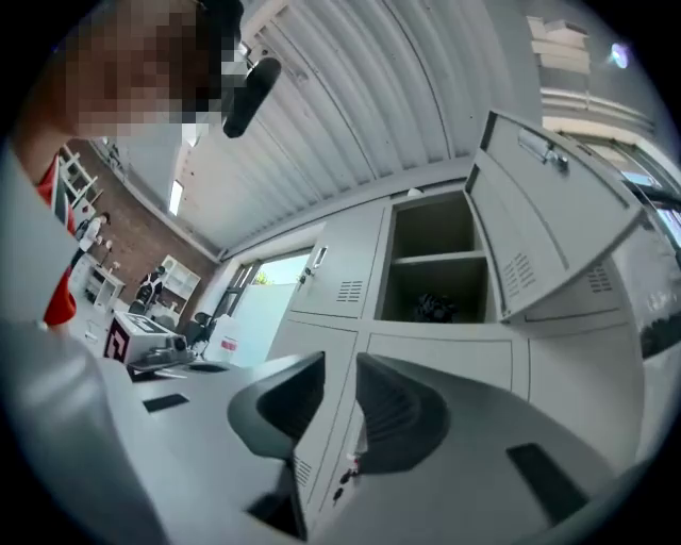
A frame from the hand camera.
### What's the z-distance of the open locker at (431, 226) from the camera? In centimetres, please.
55.0 centimetres

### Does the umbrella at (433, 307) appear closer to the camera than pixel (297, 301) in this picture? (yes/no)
yes

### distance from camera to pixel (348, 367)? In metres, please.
0.302 metres

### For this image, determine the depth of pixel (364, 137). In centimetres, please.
116.4 centimetres

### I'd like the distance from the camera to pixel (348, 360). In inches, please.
12.3 inches

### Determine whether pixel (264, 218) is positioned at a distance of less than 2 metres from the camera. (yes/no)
no

